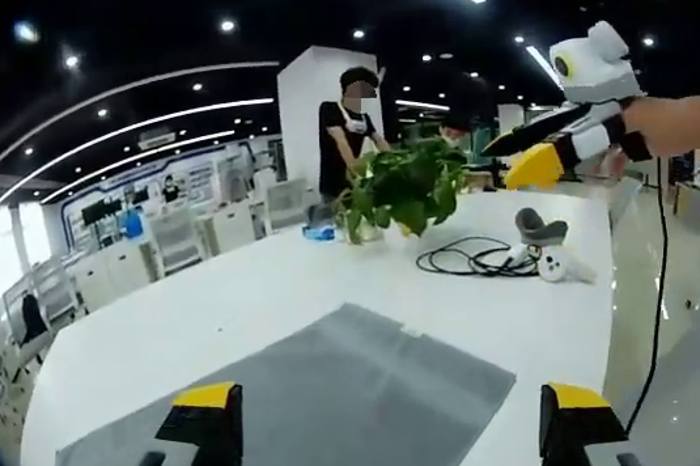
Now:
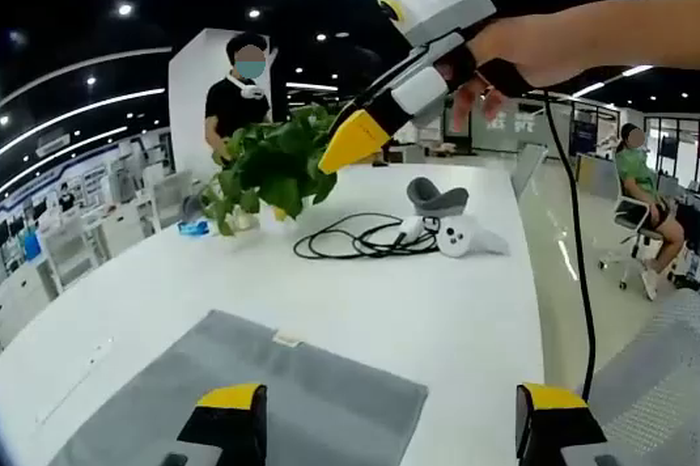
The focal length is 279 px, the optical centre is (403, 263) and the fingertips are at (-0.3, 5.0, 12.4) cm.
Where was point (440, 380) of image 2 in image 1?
[526, 371]
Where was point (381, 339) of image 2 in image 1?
[486, 338]
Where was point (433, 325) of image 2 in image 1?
[528, 332]
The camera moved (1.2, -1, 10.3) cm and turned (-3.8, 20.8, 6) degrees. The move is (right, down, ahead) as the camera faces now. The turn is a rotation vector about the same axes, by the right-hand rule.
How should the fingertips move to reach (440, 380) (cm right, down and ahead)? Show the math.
In image 1: (526, 371)
Lens distortion: too large to triangulate
Estimated depth ≈ 26.7 cm
Right of the camera ≈ 3.8 cm
Down from the camera ≈ 11.9 cm
Offset = (right, down, depth) − fingertips = (3.8, 11.9, 26.7) − (-0.3, 5.0, 12.4) = (4.1, 6.9, 14.3) cm
Between the fingers? no
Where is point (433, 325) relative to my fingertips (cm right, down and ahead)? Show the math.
In image 1: (528, 332)
Lens distortion: too large to triangulate
Estimated depth ≈ 34.6 cm
Right of the camera = (x − centre x) × depth / focal length = (433 − 403) × 34.6 / 279 = 3.7 cm
Down from the camera = (y − centre y) × depth / focal length = (325 − 263) × 34.6 / 279 = 7.7 cm
Offset = (right, down, depth) − fingertips = (3.7, 7.7, 34.6) − (-0.3, 5.0, 12.4) = (4.0, 2.7, 22.2) cm
Between the fingers? no
